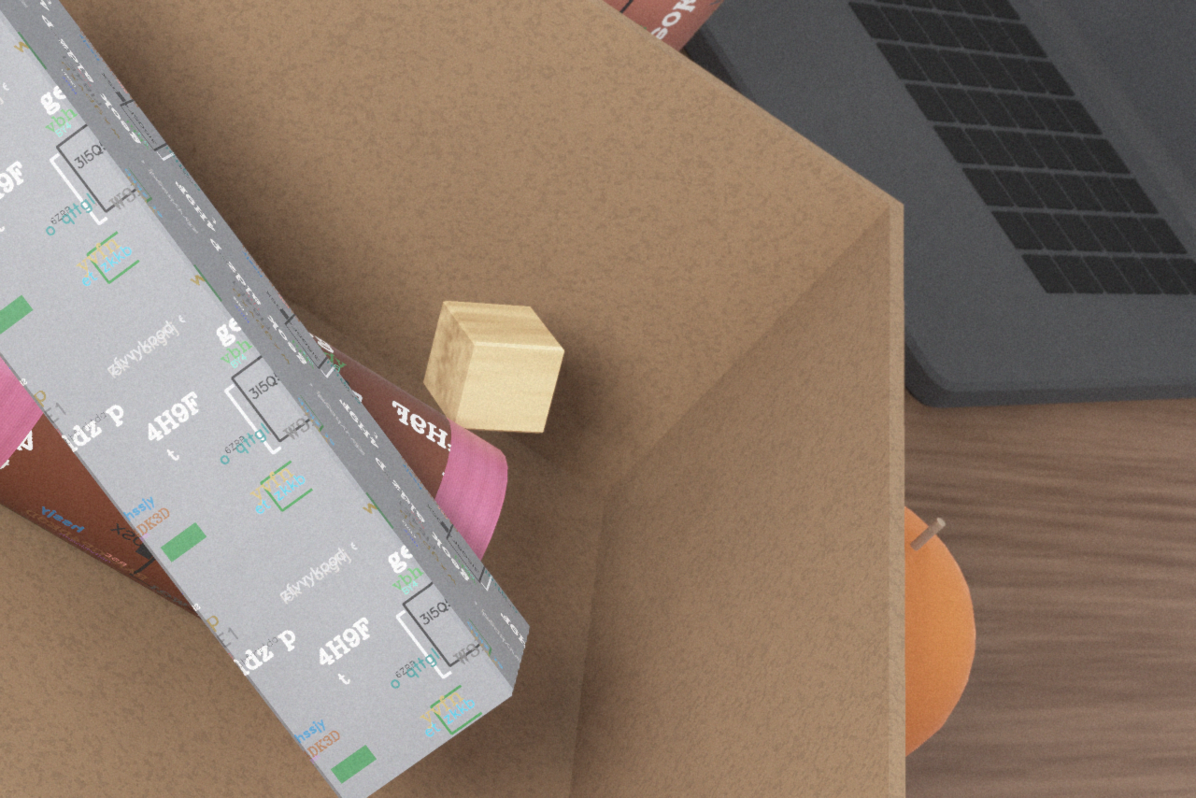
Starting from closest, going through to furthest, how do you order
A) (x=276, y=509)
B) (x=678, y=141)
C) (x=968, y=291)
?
(x=276, y=509), (x=678, y=141), (x=968, y=291)

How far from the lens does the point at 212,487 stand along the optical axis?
58.1 centimetres

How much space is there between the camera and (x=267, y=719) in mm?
675

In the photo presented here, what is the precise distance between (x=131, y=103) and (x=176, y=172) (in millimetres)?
17

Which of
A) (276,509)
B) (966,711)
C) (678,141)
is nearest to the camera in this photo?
(276,509)

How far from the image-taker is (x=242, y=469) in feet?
1.903

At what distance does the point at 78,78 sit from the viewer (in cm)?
58.7

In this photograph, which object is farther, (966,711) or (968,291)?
(968,291)

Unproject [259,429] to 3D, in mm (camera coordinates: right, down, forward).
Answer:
(-63, 6, 579)

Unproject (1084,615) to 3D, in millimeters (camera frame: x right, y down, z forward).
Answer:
(146, 65, 930)

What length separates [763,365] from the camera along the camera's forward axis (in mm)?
762

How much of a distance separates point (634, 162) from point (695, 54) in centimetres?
26.2

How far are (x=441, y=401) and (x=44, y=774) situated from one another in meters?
0.131

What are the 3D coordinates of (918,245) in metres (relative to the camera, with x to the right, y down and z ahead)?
(0.102, -0.049, 0.992)

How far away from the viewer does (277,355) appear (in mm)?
589

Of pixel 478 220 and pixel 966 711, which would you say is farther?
pixel 966 711

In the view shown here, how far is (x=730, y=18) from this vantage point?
1.014m

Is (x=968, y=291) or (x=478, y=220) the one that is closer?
(x=478, y=220)

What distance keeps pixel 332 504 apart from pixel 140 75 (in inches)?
7.79

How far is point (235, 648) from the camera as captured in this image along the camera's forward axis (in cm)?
58.6

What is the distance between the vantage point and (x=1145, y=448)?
3.369 feet

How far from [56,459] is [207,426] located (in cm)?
6.5

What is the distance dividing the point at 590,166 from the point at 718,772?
0.165 meters
